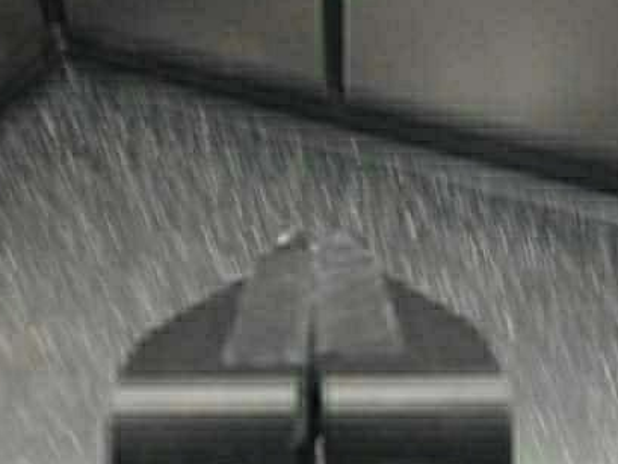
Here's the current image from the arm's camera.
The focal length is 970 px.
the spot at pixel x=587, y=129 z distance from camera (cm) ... 103.2
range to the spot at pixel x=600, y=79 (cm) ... 97.6
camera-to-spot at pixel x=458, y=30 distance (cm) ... 101.3
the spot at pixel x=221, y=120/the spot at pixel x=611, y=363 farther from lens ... spot at pixel x=221, y=120
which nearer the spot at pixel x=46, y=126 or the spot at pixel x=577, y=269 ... spot at pixel x=577, y=269
